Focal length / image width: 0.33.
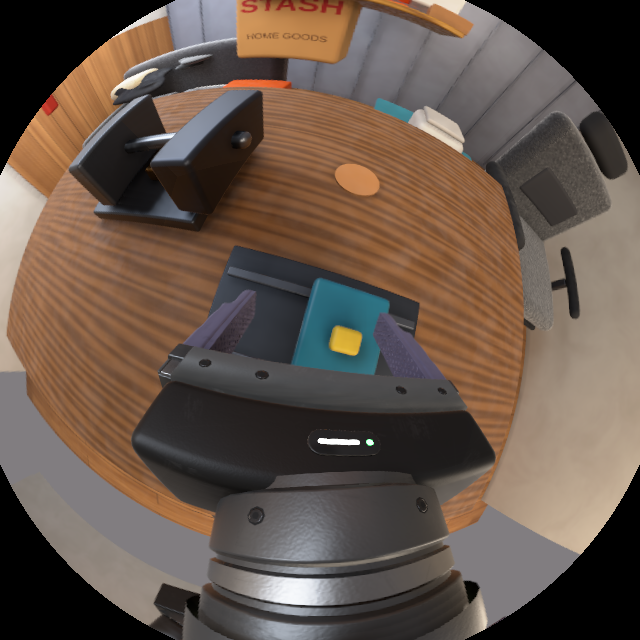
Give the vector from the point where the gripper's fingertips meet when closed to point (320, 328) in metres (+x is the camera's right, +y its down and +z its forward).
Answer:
(0.003, 0.014, 0.029)

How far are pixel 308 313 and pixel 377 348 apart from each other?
8.3 cm

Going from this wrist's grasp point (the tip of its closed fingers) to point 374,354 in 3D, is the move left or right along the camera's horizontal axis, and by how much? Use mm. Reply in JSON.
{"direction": "right", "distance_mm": 61}

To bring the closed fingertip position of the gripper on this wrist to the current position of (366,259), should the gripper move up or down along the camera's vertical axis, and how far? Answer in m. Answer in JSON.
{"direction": "up", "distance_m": 0.080}

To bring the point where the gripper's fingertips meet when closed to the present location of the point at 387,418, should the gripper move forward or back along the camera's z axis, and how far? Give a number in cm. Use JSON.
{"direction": "back", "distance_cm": 12.8}

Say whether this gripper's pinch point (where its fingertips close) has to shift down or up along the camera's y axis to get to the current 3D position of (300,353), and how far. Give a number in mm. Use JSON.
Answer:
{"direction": "down", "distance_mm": 39}

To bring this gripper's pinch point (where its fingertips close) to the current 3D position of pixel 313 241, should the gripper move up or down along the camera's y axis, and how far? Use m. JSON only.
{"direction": "up", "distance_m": 0.103}

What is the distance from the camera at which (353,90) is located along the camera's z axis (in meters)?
1.301

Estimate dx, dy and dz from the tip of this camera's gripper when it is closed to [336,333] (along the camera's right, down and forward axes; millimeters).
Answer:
(18, 18, 16)

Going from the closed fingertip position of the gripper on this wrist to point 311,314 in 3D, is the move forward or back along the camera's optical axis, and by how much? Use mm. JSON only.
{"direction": "forward", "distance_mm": 30}

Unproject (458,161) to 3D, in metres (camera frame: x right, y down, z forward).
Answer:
(0.387, -0.443, 0.382)

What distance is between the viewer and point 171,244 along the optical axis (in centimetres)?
24.4

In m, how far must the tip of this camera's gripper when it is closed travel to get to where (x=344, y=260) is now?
0.127

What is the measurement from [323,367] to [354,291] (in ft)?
0.286

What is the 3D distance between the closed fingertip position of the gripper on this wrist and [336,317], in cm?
3.9

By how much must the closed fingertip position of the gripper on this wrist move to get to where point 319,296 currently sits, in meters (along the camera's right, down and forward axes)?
(0.002, -0.019, 0.033)

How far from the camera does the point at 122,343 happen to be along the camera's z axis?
8.44 inches

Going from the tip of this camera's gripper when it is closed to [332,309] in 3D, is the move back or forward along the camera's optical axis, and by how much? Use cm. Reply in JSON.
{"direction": "forward", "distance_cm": 3.4}

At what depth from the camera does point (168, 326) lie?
23.2cm

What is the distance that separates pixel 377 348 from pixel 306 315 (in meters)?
0.084
